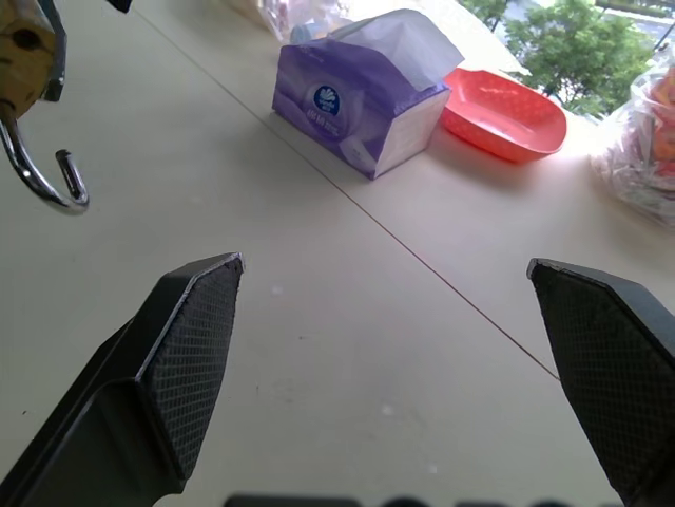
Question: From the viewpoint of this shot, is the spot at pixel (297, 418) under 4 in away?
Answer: no

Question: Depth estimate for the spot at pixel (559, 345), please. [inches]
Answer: 3.4 in or so.

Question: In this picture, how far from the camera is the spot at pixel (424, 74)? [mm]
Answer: 334 mm or so.

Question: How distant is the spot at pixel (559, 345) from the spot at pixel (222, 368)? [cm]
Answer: ~7.1 cm

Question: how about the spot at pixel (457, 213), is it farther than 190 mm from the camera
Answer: yes

